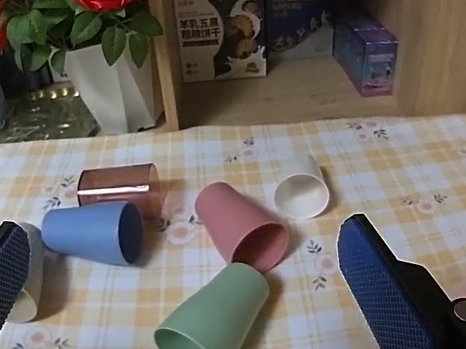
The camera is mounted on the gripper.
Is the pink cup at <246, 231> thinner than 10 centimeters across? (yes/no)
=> Yes
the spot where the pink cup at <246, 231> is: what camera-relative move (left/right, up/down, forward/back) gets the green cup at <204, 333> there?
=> Right by 4.6 centimeters, then up by 6.4 centimeters, then forward by 9.1 centimeters
